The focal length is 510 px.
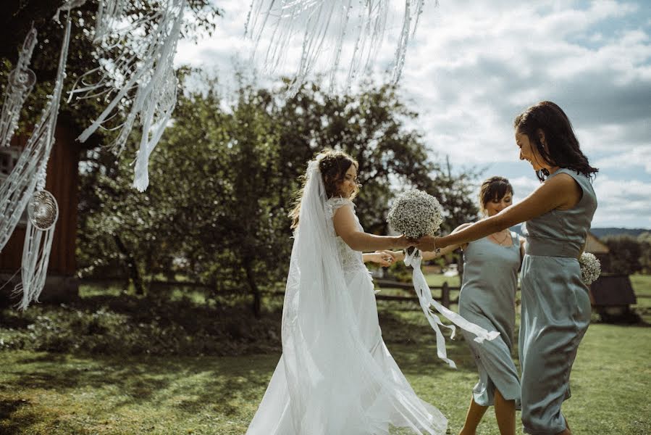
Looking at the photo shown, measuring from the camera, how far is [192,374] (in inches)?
297

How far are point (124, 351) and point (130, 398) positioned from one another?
3665mm

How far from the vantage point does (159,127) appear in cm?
340

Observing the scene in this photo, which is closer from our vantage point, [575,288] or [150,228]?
[575,288]

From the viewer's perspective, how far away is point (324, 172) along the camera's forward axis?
4.25 meters

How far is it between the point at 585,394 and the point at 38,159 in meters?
7.00

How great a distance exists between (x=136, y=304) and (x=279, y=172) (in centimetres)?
563

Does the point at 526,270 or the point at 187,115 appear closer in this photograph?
the point at 526,270

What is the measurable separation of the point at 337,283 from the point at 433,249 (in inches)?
31.3

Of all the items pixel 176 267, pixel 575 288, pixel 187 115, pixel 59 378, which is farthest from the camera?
pixel 176 267

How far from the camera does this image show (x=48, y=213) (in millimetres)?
5586

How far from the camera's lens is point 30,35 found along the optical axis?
4.68 m

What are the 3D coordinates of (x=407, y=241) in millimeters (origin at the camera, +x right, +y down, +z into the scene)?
(631, 187, 3910)

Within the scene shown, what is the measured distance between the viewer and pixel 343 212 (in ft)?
13.4

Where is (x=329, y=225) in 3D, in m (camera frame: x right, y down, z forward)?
(0.03, 0.06, 4.11)

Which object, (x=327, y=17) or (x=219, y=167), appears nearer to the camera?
(x=327, y=17)

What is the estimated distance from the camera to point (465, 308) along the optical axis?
4.32 metres

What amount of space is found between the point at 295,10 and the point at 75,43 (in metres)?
5.31

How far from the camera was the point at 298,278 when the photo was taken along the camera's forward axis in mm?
3943

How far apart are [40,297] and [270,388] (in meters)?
11.6

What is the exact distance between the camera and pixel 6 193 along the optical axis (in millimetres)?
4578

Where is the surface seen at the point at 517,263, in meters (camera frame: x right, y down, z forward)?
(1.67, 0.40, 4.41)

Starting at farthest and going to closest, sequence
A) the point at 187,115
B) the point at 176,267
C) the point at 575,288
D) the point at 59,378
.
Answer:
the point at 176,267, the point at 187,115, the point at 59,378, the point at 575,288
